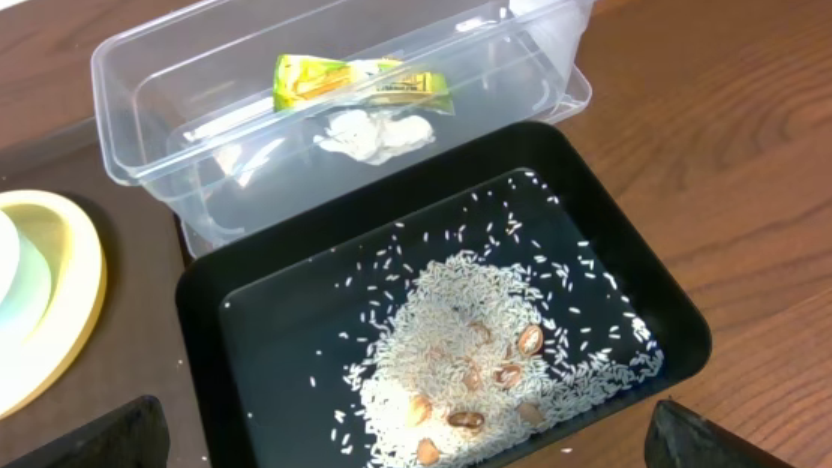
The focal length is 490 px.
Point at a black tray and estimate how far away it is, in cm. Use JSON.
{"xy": [248, 341], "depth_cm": 32.0}
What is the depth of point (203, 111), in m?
0.38
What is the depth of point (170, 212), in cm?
37.4
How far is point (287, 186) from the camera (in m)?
0.34
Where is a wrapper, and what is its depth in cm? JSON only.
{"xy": [359, 83], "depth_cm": 27.6}
